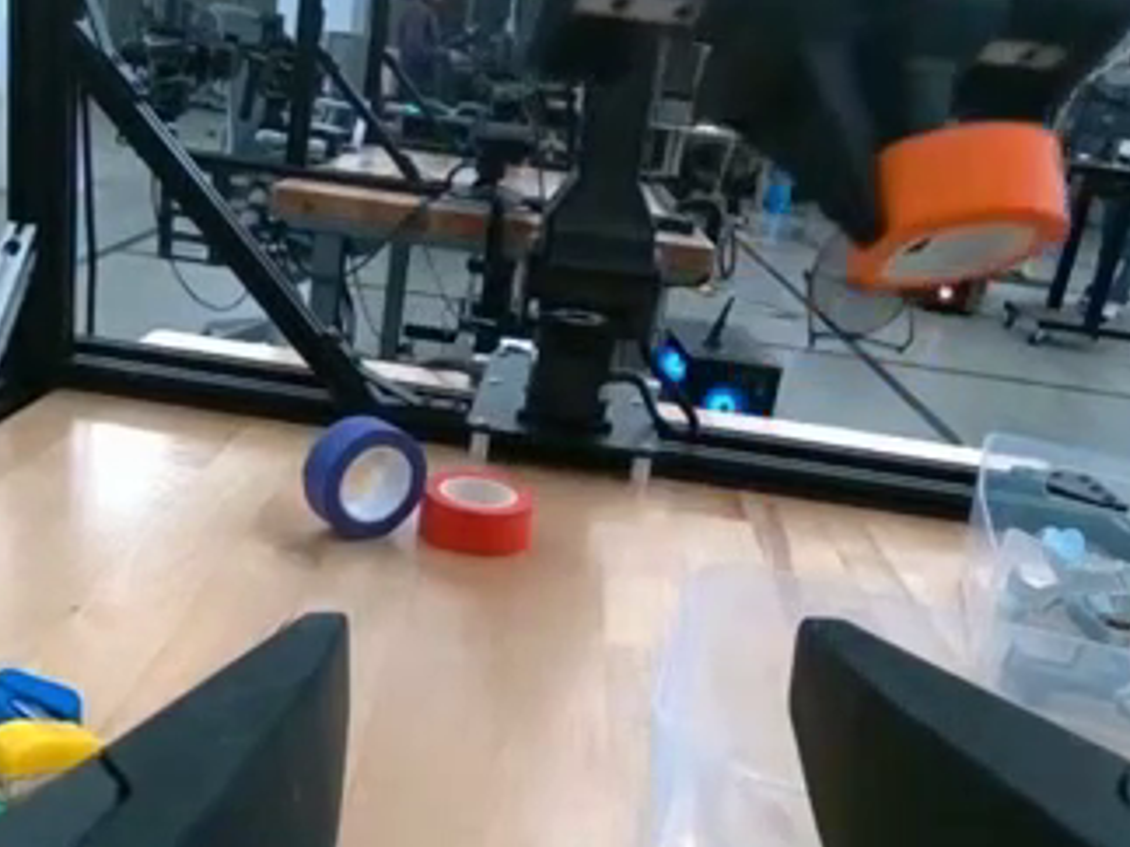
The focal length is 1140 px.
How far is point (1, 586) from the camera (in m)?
0.51
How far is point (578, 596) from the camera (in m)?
0.57
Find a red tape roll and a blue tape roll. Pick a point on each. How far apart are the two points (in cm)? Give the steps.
Red tape roll: at (477, 512), depth ≈ 59.6 cm
Blue tape roll: at (362, 502), depth ≈ 60.4 cm
Gap in the image plane ≈ 6.1 cm
Depth gap = 60.4 − 59.6 = 0.8 cm
Straight-line distance = √(gap in the image plane² + depth gap²) = √(6.1² + 0.8²) = 6.2 cm
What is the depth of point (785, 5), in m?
0.33
